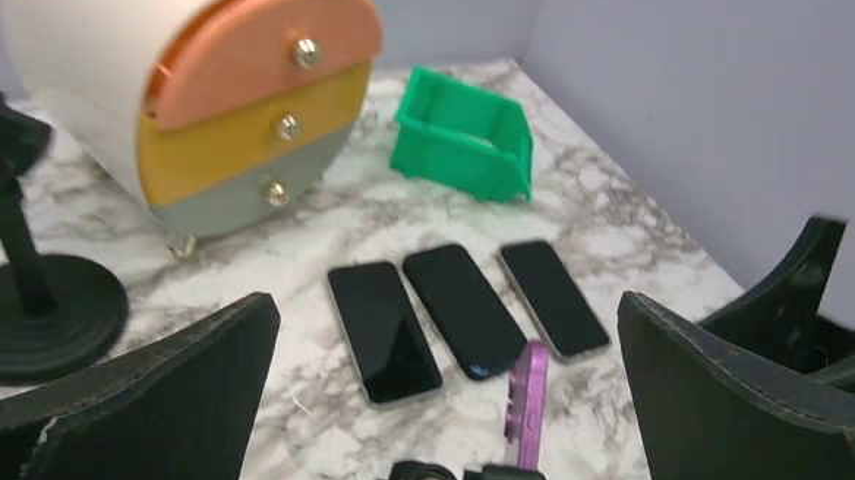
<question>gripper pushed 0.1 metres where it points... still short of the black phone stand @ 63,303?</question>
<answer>Yes</answer>
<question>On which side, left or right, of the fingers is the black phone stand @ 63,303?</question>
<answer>Left</answer>
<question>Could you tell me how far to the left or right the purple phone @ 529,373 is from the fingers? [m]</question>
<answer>0.030 metres right</answer>
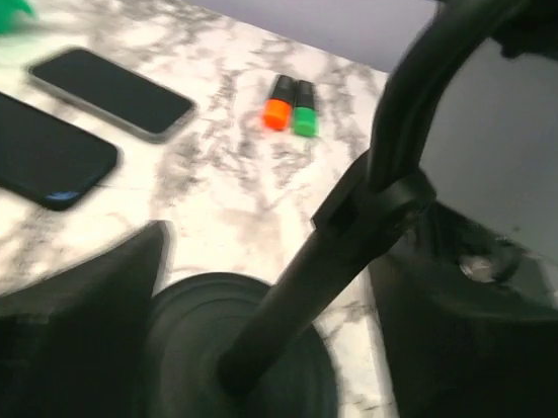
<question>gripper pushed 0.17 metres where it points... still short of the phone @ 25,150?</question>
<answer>No</answer>
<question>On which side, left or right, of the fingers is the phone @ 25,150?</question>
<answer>Left</answer>
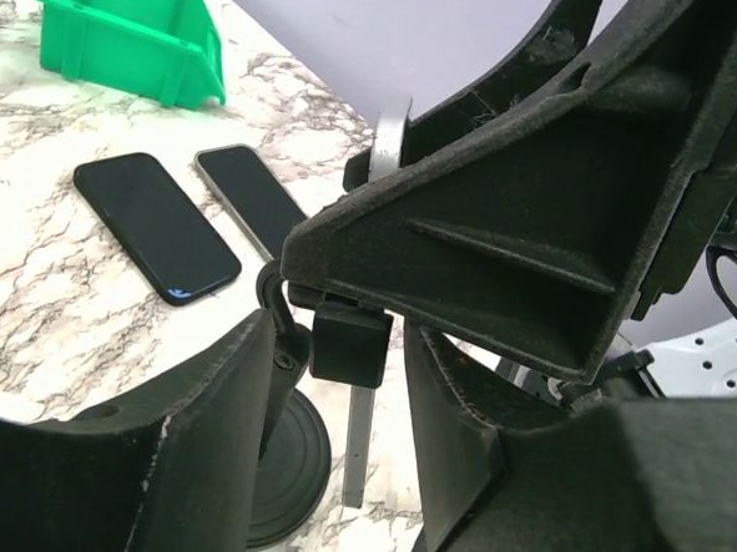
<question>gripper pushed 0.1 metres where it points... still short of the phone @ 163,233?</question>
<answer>Yes</answer>
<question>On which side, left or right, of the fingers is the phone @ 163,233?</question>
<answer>Left</answer>
